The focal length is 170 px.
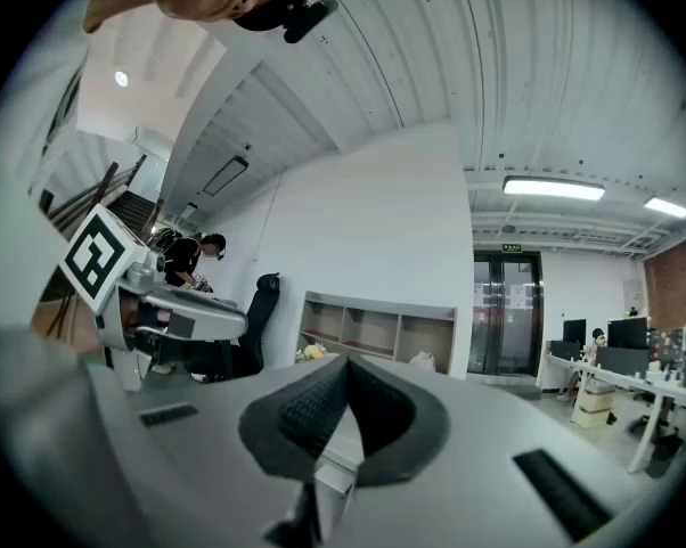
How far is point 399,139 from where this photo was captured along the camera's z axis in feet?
3.931

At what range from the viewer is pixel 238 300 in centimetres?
176.7

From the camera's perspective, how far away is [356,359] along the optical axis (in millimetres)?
99

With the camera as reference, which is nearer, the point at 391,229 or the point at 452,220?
the point at 452,220

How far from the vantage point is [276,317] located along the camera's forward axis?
1.366 metres

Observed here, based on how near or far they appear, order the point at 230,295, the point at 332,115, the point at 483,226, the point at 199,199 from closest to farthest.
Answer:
the point at 332,115 → the point at 230,295 → the point at 483,226 → the point at 199,199

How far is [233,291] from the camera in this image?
189.4cm

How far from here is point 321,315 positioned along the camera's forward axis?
1.125 metres

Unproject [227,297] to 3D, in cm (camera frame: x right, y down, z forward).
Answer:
(-145.6, 30.4, 193.7)

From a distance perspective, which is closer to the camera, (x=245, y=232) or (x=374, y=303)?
(x=374, y=303)

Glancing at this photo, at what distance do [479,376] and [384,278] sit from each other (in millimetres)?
3173

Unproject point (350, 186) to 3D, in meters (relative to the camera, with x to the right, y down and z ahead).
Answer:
(0.059, -0.721, 1.323)

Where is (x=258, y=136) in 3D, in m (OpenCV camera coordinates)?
(-0.961, -1.546, 1.517)

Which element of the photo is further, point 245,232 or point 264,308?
point 245,232

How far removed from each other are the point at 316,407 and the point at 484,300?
3745 mm

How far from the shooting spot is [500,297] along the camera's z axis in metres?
2.503

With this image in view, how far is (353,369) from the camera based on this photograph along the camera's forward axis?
96 millimetres

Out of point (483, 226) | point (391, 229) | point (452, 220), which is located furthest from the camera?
point (483, 226)

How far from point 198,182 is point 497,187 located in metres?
4.412

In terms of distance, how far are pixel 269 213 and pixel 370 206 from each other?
4.287 ft

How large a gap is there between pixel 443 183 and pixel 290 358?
5.271 feet

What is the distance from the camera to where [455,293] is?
76.8cm

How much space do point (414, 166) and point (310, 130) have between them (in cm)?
116.1
